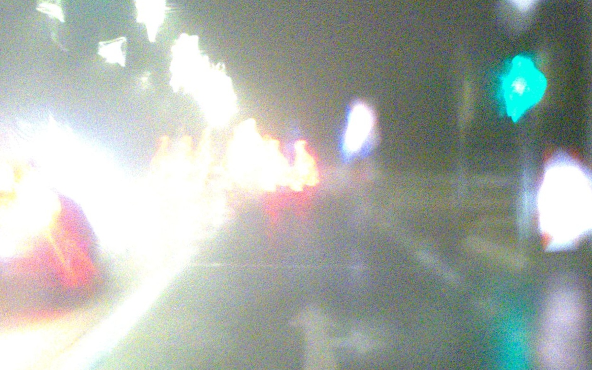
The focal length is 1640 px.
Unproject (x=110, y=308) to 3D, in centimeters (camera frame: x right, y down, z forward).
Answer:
(-164, 110, 1459)

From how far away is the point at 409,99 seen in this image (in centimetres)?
6438

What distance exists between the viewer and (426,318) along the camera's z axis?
565 inches

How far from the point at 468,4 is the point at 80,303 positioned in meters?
13.6

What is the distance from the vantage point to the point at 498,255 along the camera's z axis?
23.3 m

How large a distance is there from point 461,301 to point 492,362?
13.1 feet

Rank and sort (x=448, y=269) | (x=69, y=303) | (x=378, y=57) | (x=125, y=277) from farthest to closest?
(x=378, y=57) → (x=448, y=269) → (x=125, y=277) → (x=69, y=303)

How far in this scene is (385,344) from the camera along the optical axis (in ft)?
40.9

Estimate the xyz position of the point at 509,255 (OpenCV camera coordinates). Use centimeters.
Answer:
(303, 100, 2324)

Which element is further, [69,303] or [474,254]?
[474,254]

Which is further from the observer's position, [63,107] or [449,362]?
[449,362]

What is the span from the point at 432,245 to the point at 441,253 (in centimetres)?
131

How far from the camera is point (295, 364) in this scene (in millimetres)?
11000

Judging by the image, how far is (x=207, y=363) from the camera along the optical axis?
10.8 meters

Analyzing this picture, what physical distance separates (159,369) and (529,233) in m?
13.1

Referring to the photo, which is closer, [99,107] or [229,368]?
[99,107]

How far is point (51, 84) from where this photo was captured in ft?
28.7

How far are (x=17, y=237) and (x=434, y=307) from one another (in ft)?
13.2

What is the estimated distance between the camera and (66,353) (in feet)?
38.2

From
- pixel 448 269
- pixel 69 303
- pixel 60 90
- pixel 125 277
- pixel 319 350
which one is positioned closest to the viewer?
pixel 60 90

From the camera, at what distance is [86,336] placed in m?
12.5

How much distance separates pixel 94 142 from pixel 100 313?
559cm

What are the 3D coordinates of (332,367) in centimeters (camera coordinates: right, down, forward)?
(25, 123, 1112)
